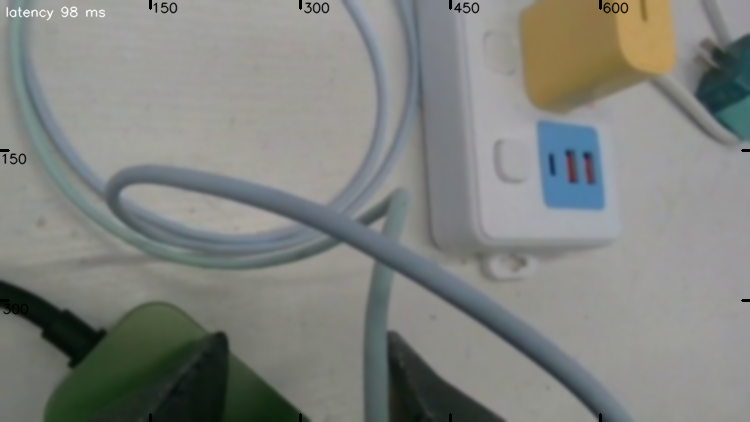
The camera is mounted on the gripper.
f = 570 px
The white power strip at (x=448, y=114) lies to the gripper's right.
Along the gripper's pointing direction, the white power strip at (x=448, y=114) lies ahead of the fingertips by 3.8 inches.
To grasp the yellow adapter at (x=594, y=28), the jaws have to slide right.
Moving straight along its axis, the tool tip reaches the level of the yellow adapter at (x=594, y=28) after 3.8 inches.
